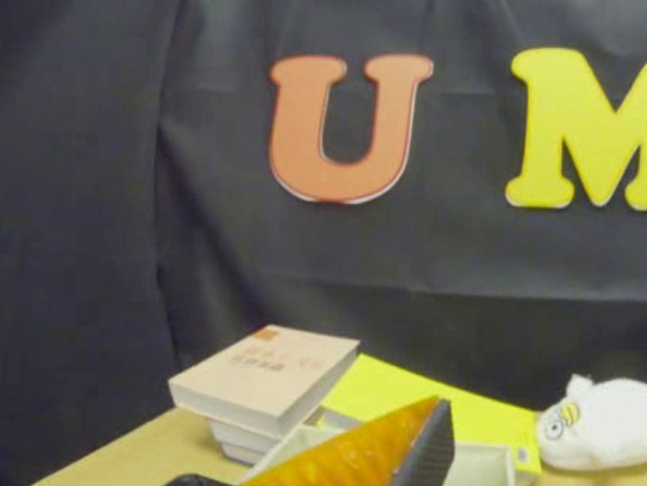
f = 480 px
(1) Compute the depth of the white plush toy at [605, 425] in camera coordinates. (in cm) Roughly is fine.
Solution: 44 cm.
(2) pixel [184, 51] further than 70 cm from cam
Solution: Yes.
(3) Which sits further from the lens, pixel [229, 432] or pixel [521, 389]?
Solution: Pixel [521, 389].
